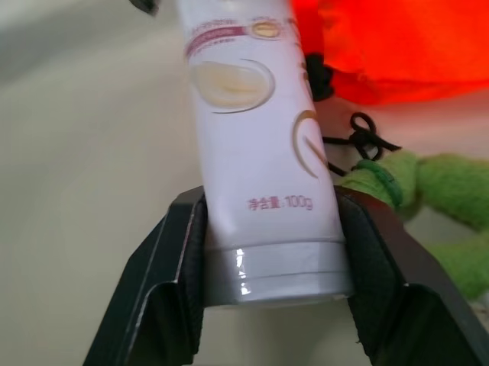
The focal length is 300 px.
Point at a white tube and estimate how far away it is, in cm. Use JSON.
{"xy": [276, 248], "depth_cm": 7.1}
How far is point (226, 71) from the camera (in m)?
0.098
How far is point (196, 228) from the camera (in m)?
0.073
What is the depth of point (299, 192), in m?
0.077
